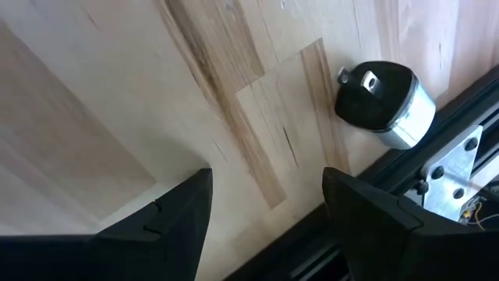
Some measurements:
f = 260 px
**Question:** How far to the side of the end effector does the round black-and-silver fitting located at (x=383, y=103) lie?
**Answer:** That's 4.3cm to the right.

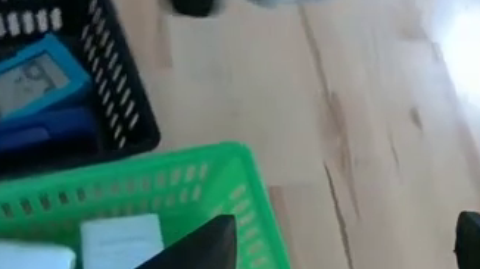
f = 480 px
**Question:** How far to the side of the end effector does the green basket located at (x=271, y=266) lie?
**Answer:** That's 2.9cm to the left.

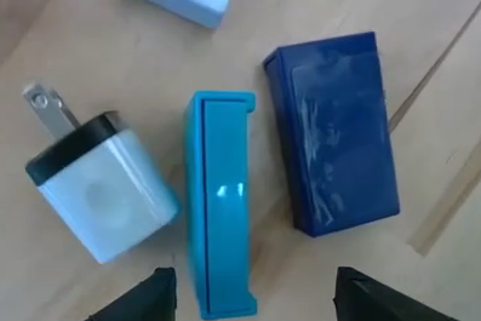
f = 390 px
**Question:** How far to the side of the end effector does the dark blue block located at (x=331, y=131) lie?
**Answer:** That's 2.4cm to the right.

